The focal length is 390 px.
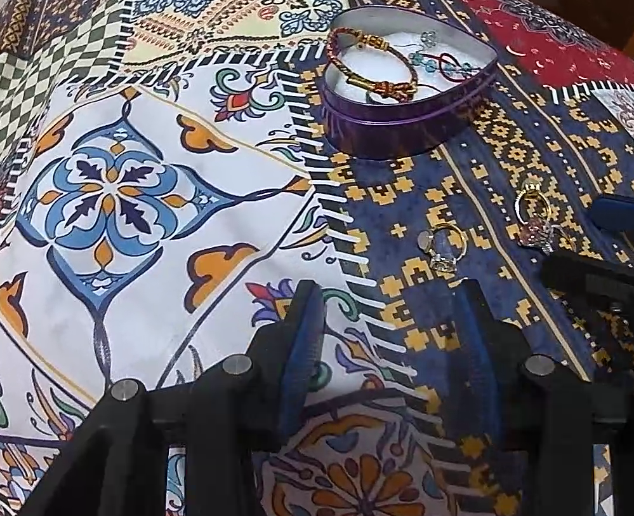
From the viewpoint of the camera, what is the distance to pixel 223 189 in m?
0.179

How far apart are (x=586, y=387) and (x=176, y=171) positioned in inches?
6.99

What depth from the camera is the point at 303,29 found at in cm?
23.1

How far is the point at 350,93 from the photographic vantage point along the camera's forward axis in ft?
0.592

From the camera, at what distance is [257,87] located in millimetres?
214

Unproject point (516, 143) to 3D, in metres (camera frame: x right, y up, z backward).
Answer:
(0.104, 0.059, -0.179)

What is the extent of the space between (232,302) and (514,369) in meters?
0.089

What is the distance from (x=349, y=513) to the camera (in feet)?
0.316

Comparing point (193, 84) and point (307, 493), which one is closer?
point (307, 493)

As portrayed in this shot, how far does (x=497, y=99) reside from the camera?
19.9cm

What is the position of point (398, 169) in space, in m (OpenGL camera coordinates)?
(0.039, 0.043, -0.182)

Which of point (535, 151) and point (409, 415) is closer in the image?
point (409, 415)

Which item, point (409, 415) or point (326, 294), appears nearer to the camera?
point (409, 415)

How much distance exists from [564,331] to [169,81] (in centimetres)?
24.8

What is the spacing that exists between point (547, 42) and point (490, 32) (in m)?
0.048

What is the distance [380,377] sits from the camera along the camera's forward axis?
0.125 metres

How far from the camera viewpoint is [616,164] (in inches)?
6.52

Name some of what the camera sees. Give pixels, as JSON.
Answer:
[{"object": "braided red-and-gold bracelet", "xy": [373, 63]}]
